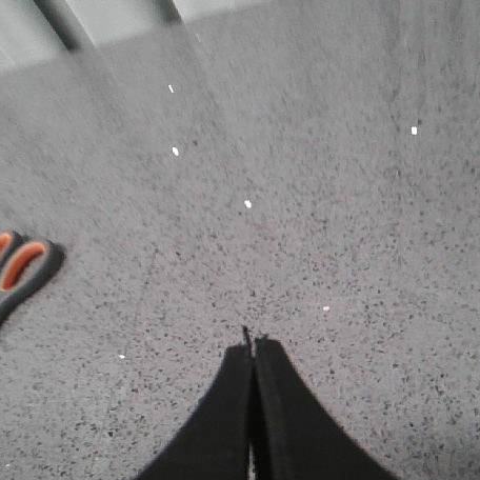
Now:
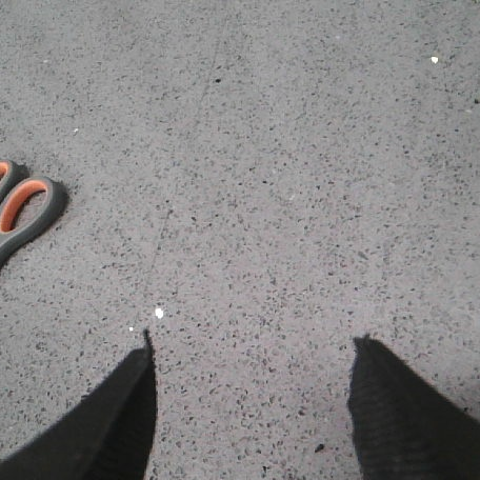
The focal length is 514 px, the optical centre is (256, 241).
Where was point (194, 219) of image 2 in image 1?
[178, 254]
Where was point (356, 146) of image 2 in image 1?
[318, 172]
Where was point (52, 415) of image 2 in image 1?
[47, 447]
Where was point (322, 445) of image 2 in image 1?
hidden
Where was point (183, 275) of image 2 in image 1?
[170, 302]
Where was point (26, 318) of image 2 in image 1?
[24, 363]
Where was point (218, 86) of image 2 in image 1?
[195, 146]
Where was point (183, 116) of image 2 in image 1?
[166, 174]
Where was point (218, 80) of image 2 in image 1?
[195, 141]
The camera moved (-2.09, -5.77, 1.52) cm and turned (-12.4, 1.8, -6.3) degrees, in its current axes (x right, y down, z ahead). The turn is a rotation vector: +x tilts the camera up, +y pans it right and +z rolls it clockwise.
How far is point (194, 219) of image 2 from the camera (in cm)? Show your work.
In image 1: (178, 254)
Lens distortion: small
Corrected for the turn = (178, 254) rotated by (12.4, -1.8, 6.3) degrees = (165, 132)
Parallax in y = 132 − 219 = -87 px
Pixels from centre = 132 − 241 = -109 px
Depth = (focal length × move down − pixels from centre × move ahead) / parallax = (514 × (-5.77) − (-109) × 1.52) / (-87) = (-2965.78 − (-165.68)) / (-87) = -2800.1 / (-87) = 32.2 cm
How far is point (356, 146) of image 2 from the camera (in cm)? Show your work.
In image 1: (318, 172)
Lens distortion: small
Corrected for the turn = (318, 172) rotated by (12.4, -1.8, 6.3) degrees = (318, 61)
Parallax in y = 61 − 146 = -85 px
Pixels from centre = 61 − 241 = -180 px
Depth = (focal length × move down − pixels from centre × move ahead) / parallax = (514 × (-5.77) − (-180) × 1.52) / (-85) = (-2965.78 − (-273.6)) / (-85) = -2692.18 / (-85) = 31.7 cm
